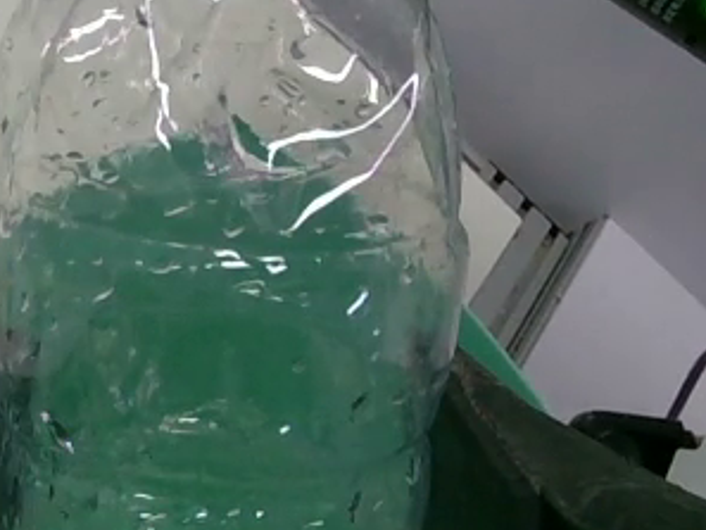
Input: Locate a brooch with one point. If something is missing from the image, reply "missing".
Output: missing
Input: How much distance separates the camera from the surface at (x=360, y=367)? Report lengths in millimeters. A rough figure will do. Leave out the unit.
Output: 111
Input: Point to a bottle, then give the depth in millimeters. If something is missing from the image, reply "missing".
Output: (x=210, y=310), 103 mm
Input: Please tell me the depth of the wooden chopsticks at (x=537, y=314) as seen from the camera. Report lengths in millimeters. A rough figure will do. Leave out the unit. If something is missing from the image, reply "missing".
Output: missing
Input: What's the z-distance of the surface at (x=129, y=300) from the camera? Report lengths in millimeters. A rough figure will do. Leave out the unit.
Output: 103
